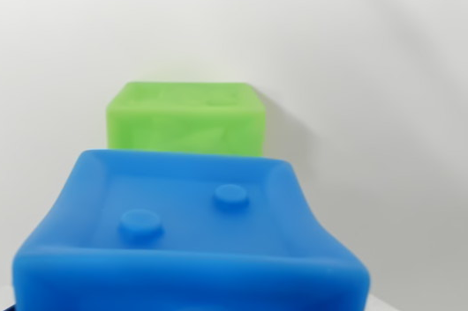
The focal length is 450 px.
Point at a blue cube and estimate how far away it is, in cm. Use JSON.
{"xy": [108, 282], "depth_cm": 7.4}
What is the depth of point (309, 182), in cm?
20.9
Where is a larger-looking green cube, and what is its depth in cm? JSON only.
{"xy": [177, 117], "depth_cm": 15.0}
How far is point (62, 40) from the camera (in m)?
0.191
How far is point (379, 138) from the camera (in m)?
0.203
